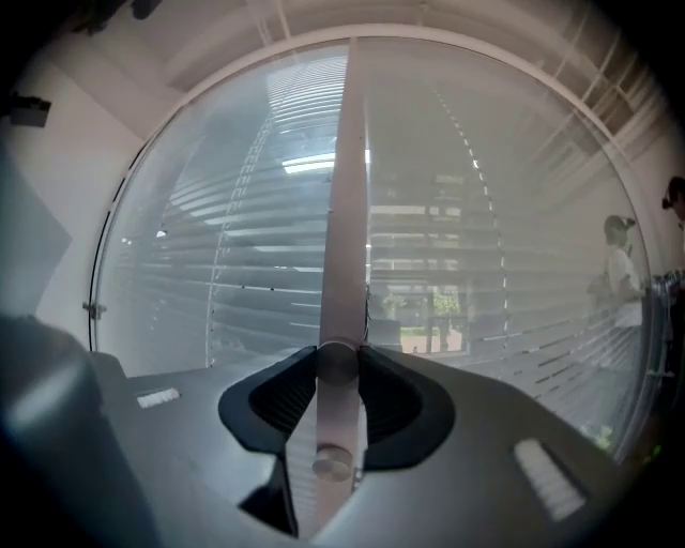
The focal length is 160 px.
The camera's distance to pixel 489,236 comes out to 14 centimeters.
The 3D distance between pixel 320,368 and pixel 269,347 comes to 8 centimeters.
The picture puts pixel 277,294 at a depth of 16 centimeters.
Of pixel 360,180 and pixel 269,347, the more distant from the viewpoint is pixel 269,347.
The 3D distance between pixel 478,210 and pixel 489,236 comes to 3 centimeters.
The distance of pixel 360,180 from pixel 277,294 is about 14 centimeters.
